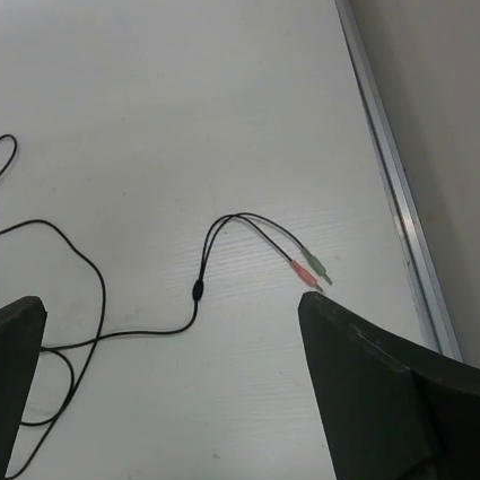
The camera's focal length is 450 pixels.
Would a person carrying the small splitter @ (197,293) over to the metal rail @ (399,195) have to move it toward the right or the left side of the photo?
Right.
Picture-wise, does getting the metal rail @ (399,195) to the small splitter @ (197,293) require moving it down or up?
Down.
